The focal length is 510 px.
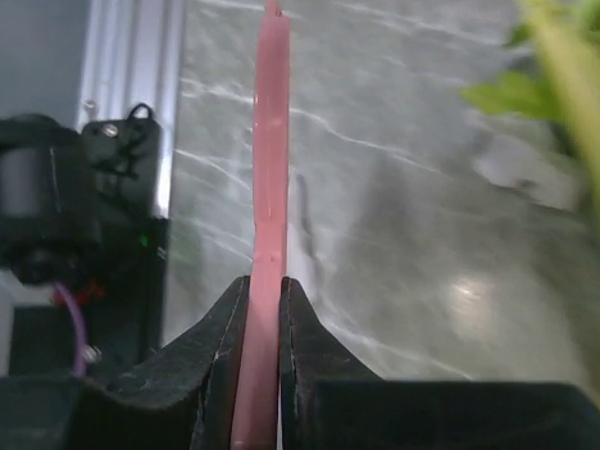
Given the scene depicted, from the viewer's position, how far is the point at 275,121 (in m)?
0.139

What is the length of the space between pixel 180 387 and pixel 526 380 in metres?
0.306

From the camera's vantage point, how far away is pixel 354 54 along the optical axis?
392mm

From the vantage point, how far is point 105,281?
0.378 m

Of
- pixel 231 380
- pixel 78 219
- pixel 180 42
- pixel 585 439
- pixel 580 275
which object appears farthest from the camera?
pixel 180 42

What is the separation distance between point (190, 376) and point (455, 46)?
36.2 centimetres

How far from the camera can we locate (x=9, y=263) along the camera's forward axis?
26.7 centimetres

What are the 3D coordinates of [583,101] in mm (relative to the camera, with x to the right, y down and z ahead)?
(134, -58, 240)

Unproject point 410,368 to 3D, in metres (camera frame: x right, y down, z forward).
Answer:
(0.073, 0.095, 0.336)

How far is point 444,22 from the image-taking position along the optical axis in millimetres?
383

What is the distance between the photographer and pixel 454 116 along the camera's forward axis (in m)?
0.367

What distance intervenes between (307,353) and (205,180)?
0.317m

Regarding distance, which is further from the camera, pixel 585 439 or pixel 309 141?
pixel 309 141

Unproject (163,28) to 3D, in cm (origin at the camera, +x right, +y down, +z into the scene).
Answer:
(-11.7, -16.8, 42.8)

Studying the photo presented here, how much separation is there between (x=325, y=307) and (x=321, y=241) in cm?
4.7

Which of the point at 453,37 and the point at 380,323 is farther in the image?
the point at 453,37

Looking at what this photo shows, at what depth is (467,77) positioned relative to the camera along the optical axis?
1.215 ft

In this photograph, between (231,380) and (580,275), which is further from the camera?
(580,275)

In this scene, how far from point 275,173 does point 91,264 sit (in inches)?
10.18

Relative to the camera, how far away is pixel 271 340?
4.41 inches

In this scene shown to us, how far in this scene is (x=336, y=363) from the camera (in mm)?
87

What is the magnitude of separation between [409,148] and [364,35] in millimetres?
100

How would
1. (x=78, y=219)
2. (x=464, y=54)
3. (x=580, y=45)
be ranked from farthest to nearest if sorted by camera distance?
(x=464, y=54) → (x=78, y=219) → (x=580, y=45)
